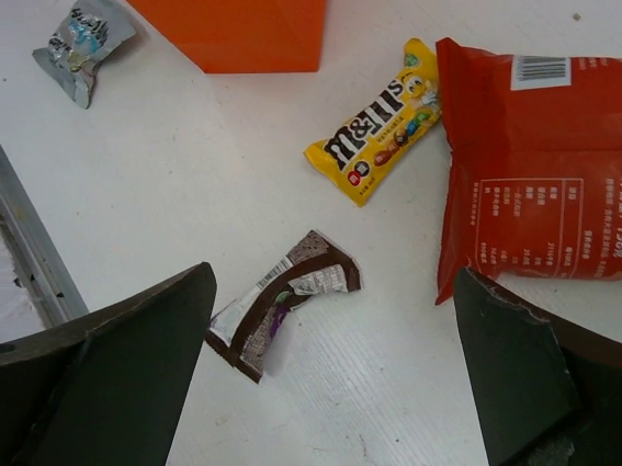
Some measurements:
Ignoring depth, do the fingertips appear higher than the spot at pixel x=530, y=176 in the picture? No.
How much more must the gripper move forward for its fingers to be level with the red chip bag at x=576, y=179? About 0.091 m.
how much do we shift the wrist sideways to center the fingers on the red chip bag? Right: 0.131 m.
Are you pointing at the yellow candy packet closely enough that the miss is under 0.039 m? No.
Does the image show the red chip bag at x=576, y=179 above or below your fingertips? Above.
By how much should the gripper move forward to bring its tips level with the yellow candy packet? About 0.180 m.
